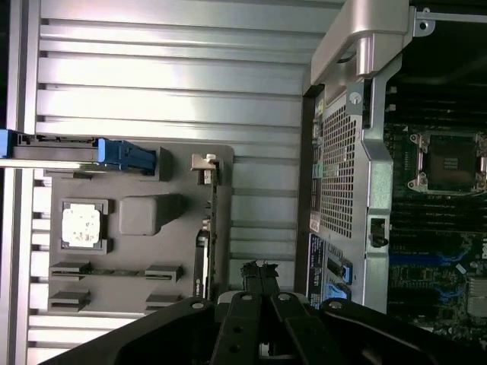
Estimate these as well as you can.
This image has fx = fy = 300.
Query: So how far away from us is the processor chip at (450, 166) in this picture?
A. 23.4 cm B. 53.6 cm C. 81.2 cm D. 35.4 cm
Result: D.
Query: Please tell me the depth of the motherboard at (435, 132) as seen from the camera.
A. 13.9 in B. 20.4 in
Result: A.
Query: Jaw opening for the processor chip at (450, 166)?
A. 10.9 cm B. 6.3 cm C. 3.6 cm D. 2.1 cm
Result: B.
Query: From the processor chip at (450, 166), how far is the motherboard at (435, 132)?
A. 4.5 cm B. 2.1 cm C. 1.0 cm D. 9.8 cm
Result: A.
